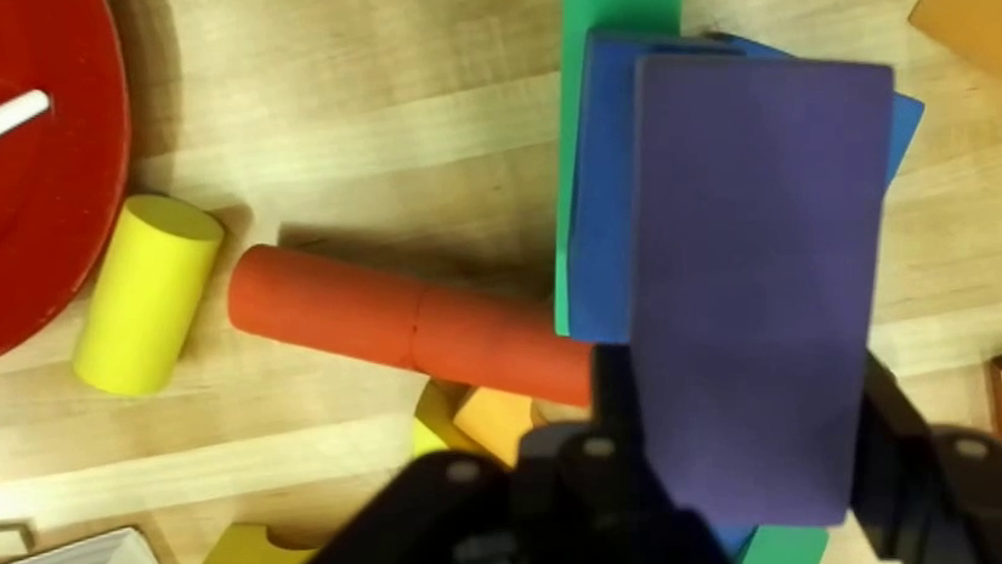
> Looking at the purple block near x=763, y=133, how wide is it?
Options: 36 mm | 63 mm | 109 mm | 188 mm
36 mm
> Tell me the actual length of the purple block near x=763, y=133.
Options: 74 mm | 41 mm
74 mm
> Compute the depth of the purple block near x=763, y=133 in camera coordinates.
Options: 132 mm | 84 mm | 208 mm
132 mm
